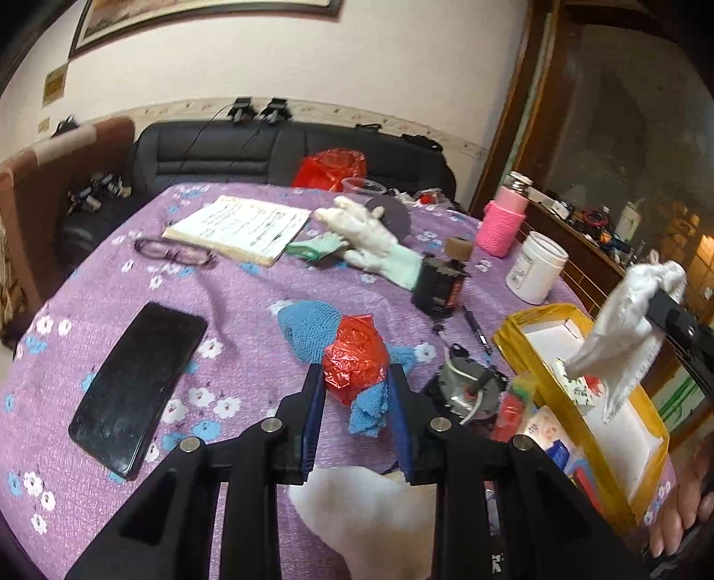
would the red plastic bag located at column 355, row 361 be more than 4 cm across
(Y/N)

N

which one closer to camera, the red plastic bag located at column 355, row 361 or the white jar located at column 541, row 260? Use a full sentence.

Between the red plastic bag located at column 355, row 361 and the white jar located at column 541, row 260, the one that comes first in depth is the red plastic bag.

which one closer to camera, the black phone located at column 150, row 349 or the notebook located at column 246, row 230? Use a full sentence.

Between the notebook located at column 246, row 230 and the black phone located at column 150, row 349, the nearer to the camera turns out to be the black phone.

